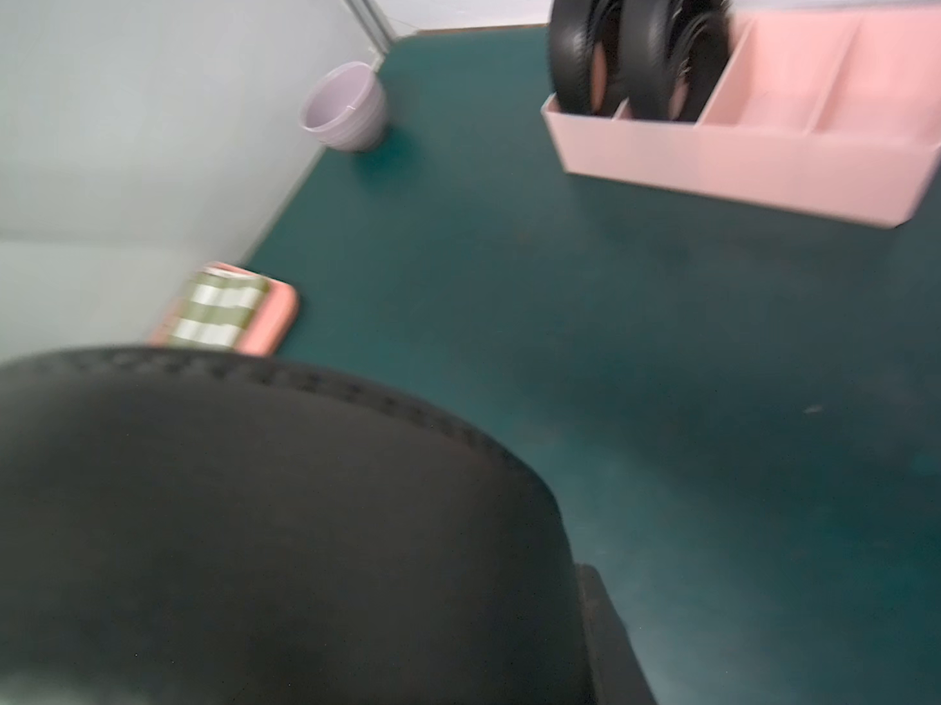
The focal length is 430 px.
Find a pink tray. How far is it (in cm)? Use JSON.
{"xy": [793, 114], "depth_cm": 38.5}
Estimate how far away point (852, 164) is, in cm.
30.7
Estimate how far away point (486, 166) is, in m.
0.51
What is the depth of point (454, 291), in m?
0.44
